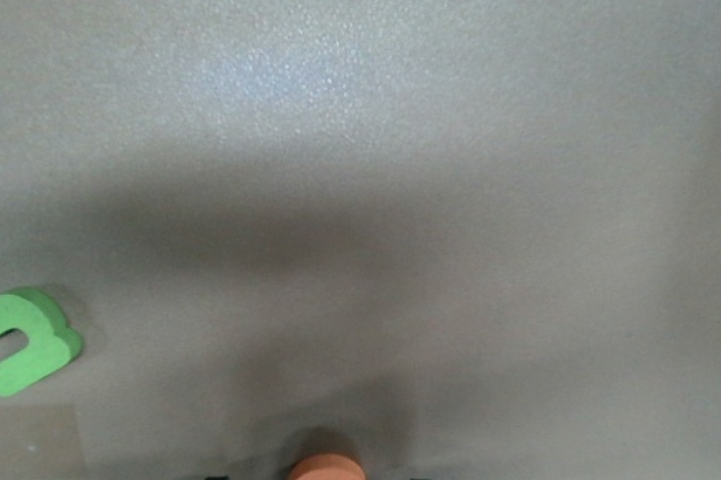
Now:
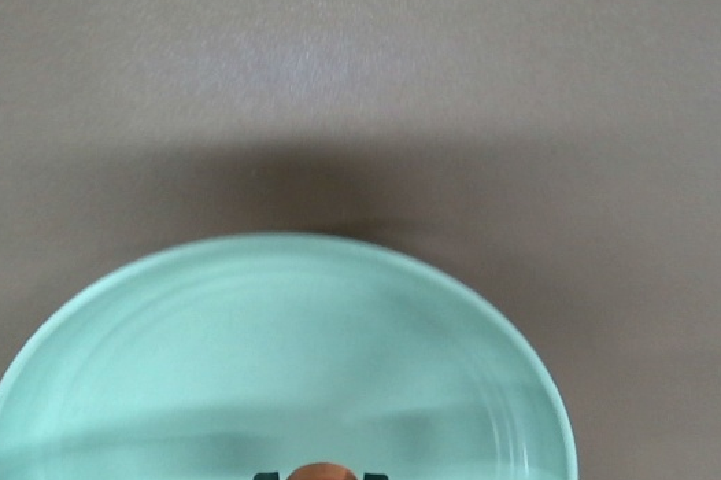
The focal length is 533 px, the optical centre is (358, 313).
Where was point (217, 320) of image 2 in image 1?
out of view
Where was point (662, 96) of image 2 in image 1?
out of view
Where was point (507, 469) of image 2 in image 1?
out of view
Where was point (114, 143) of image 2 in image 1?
out of view
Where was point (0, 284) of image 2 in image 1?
out of view
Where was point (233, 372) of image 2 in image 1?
out of view
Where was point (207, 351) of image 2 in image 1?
out of view
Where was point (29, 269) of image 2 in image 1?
out of view
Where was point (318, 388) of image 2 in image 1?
out of view
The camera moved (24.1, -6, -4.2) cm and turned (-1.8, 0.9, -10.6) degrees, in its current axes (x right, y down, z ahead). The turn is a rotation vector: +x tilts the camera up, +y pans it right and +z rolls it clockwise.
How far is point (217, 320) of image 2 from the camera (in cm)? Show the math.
Match in image 1: out of view, so can't triangulate
Depth by eye ~ 17.4 cm
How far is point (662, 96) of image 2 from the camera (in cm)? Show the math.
Match in image 1: out of view, so can't triangulate
Depth by eye ~ 16.2 cm
